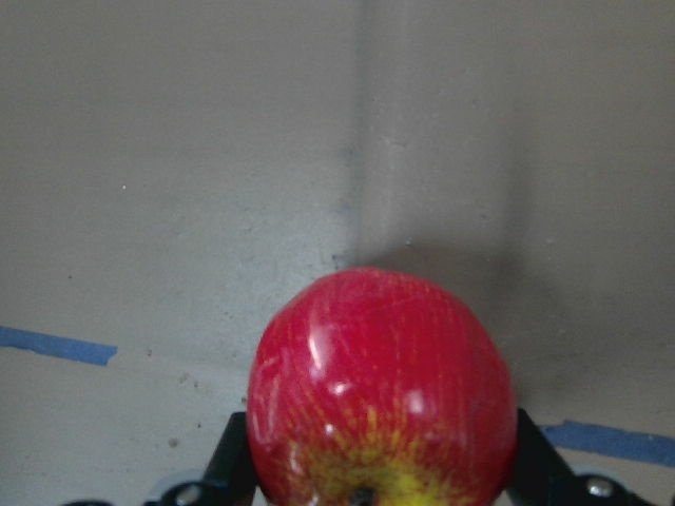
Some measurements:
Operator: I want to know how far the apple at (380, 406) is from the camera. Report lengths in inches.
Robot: 4.4 inches from the camera.
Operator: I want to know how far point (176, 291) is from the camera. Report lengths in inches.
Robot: 8.0 inches from the camera.
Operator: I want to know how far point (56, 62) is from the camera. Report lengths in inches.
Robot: 8.1 inches from the camera.
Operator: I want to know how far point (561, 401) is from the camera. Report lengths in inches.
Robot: 6.5 inches from the camera.
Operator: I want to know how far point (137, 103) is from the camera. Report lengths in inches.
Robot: 7.7 inches from the camera.
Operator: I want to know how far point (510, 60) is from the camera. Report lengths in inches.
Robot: 6.1 inches from the camera.
